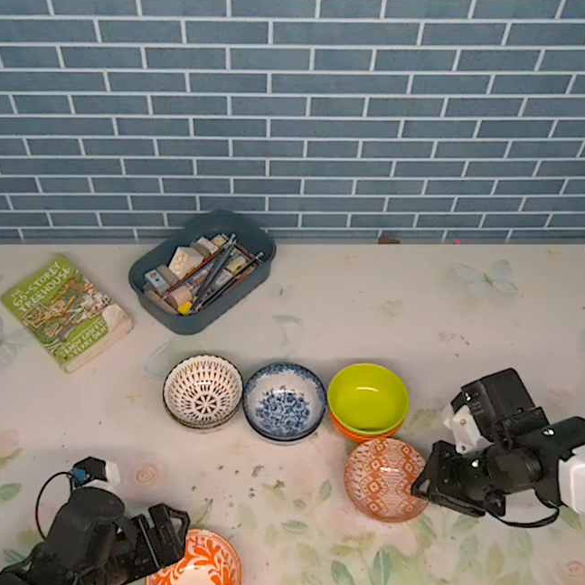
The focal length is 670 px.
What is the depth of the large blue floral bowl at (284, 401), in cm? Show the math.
Opposite edges: (241, 401), (327, 401)
Actual size ≈ 12.4 cm
Size in the image = 327 - 241 = 86 px
Distance from the camera = focal length · actual size / size in the image = 670 · 12.4 / 86 = 96.6 cm
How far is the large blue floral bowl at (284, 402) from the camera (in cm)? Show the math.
Opposite edges: (284, 361), (284, 442)
Actual size ≈ 11.6 cm
Size in the image = 442 - 361 = 81 px
Distance from the camera = focal length · actual size / size in the image = 670 · 11.6 / 81 = 96.0 cm
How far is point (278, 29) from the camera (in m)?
0.953
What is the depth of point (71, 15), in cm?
93.5
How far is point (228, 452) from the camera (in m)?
0.963
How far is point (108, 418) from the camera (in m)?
0.998
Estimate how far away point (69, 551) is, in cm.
62.8
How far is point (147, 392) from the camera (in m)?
1.038
